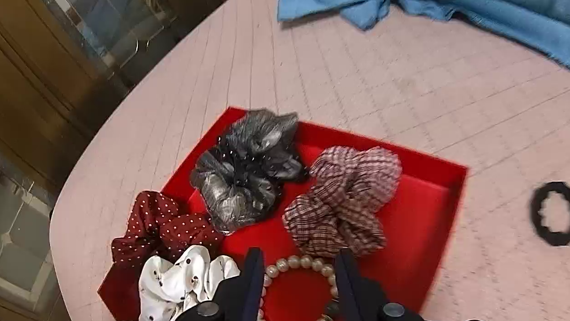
**Question:** If someone pokes the left side of the red dotted scrunchie at (x=161, y=228) from the camera's perspective, does it slide closer or farther with respect to the grey scrunchie at (x=248, y=168)?
**Answer:** Closer.

**Question:** Which side of the frame, left or right, would you cut away to lose the grey scrunchie at (x=248, y=168) while keeping the red dotted scrunchie at (x=161, y=228)?
**Answer:** Right.

**Question:** Suppose the image is mirrored so that its left and right trade places. Is the red tray at (x=431, y=197) then on the left or right side?
**Answer:** Left.

**Question:** After mirroring the image left-to-right, which would appear higher, the white cherry scrunchie at (x=179, y=283) or the checked scrunchie at (x=343, y=200)?
**Answer:** The checked scrunchie.

**Question:** To tow the red tray at (x=431, y=197) further from the centre of the photo, which side of it should the rope be tied to, left or right?
**Answer:** Right.

**Question:** To approach the white cherry scrunchie at (x=179, y=283) from the side away from the checked scrunchie at (x=343, y=200), do I come in from the right or left, in the camera view?
**Answer:** Left.

